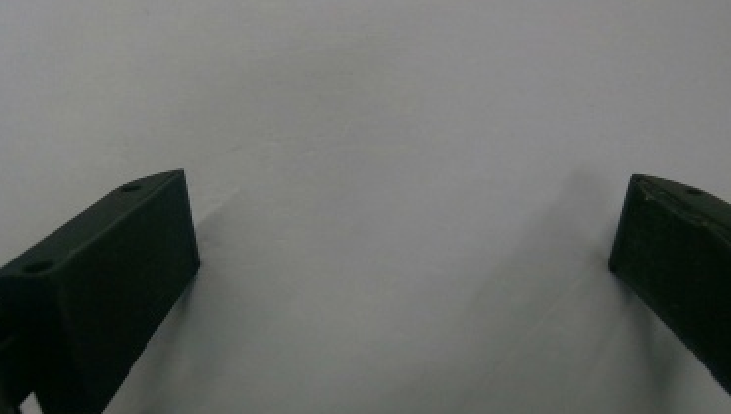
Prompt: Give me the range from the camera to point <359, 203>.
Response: 4.1 inches.

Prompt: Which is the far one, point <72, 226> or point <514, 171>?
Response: Point <514, 171>.

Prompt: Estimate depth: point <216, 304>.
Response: 3.7 inches.

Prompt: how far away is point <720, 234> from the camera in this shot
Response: 2.4 inches.

